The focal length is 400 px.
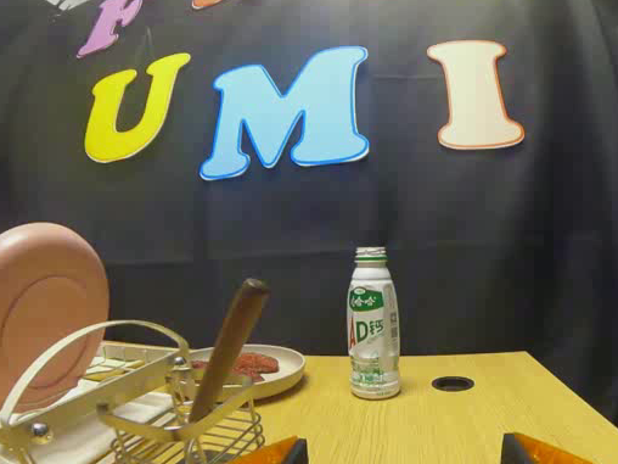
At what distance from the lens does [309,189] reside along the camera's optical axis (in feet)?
2.381

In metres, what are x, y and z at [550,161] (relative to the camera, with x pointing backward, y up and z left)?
(-0.625, 0.165, -0.428)

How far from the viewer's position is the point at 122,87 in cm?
91.0

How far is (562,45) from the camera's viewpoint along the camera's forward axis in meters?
0.650

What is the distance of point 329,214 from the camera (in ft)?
2.325

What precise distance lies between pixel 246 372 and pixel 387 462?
0.929 ft

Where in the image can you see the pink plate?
(26, 314)

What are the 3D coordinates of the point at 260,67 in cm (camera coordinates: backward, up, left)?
(-80.6, 41.0, 12.5)

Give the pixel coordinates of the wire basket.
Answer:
[186, 446]

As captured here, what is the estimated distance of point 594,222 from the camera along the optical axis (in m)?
0.592

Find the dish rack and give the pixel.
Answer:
(21, 409)

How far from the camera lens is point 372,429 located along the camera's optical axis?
324 mm

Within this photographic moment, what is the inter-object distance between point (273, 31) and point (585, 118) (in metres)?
0.709

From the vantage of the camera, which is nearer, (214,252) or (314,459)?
(314,459)

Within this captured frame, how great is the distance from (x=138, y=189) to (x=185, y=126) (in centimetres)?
18.4

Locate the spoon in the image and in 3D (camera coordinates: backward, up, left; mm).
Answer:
(229, 347), at (-177, -60, 39)

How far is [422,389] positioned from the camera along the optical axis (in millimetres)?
428

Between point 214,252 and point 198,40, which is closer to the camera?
point 214,252

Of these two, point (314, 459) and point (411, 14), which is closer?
point (314, 459)

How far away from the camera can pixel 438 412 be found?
345 millimetres

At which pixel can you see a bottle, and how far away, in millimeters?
(374, 324), 420 millimeters

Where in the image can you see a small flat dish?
(279, 379)

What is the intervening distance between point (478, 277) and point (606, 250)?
0.260 meters
